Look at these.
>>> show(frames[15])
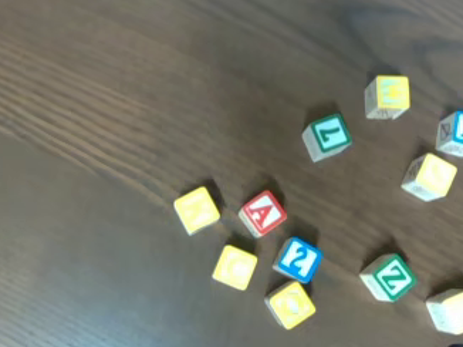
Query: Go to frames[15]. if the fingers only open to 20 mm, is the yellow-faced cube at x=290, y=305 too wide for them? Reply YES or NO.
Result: YES
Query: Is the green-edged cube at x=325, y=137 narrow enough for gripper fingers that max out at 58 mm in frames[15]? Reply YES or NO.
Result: YES
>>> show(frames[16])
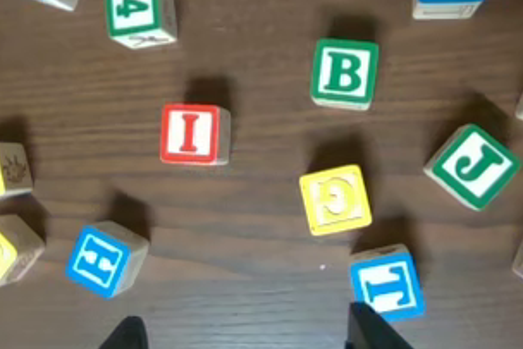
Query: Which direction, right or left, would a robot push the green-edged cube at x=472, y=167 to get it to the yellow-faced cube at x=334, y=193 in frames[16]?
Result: left
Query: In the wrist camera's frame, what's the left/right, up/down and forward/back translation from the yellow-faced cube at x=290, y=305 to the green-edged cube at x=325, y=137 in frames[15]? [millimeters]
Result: 35 mm to the right, 143 mm up, 23 mm forward
